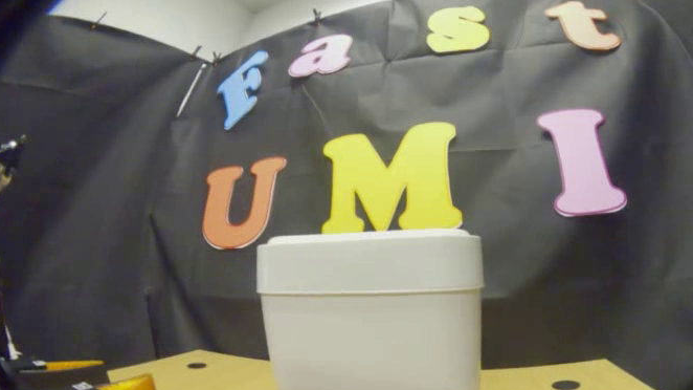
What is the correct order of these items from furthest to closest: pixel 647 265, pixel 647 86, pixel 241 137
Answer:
1. pixel 241 137
2. pixel 647 86
3. pixel 647 265

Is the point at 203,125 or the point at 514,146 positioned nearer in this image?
the point at 514,146

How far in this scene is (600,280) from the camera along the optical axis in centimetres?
53.2

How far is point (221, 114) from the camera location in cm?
118.4

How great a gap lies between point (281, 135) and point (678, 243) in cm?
111.0

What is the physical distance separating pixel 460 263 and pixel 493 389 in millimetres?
462

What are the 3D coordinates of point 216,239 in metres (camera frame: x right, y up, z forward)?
(-0.416, -0.134, 0.995)

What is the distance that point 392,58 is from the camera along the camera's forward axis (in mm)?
940

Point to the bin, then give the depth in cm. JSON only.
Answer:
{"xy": [374, 356], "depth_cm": 22.3}

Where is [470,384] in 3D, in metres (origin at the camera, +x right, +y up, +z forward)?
(0.088, -0.164, 0.205)

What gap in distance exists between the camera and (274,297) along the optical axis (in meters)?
0.259

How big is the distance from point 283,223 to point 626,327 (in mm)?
904

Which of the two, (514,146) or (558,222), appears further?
(514,146)

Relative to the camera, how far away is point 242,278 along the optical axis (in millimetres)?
908

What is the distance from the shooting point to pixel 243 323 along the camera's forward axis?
2.864 ft

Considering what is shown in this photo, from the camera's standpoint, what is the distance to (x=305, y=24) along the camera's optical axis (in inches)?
46.91

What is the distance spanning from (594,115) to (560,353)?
0.641 metres

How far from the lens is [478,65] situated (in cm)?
81.4
